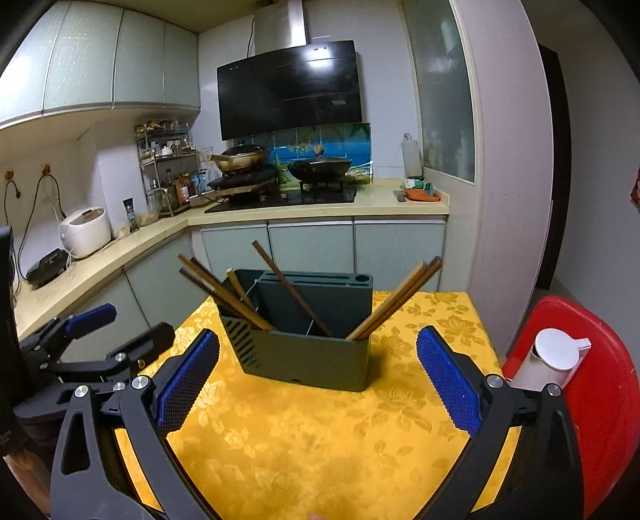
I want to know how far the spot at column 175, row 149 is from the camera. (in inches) 48.8 inches
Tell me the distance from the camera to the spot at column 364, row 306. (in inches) 12.0 inches
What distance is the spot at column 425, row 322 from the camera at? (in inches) 17.8 inches
